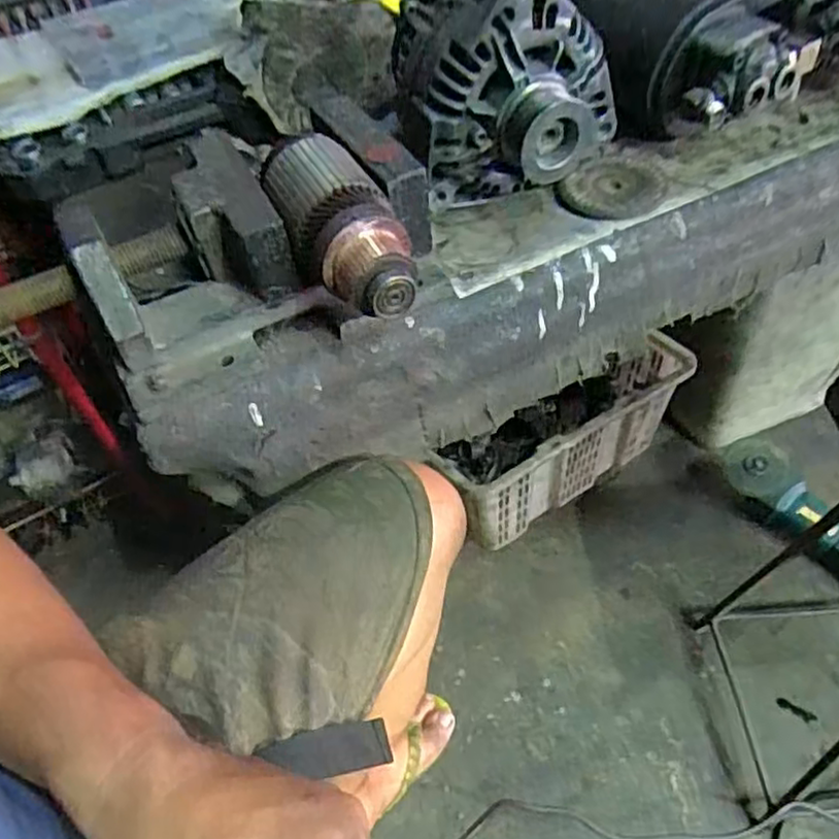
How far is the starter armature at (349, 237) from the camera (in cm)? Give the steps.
Endpoints: (303, 135), (384, 318)
Physical span ≈ 13.9 cm
Apparent span = √((384 - 303)² + (318 - 135)²) = 200 px
Focal length ≈ 710 px
Distance from the camera = focal length × physical span / apparent span = 710 × 13.9 / 200 = 49.3 cm
